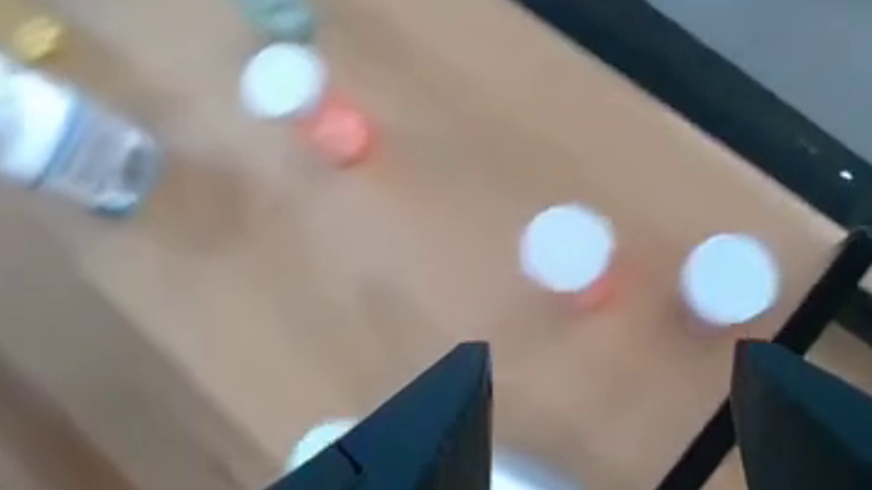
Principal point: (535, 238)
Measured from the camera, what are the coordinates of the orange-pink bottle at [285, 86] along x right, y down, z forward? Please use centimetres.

(-9.0, -5.1, 26.9)

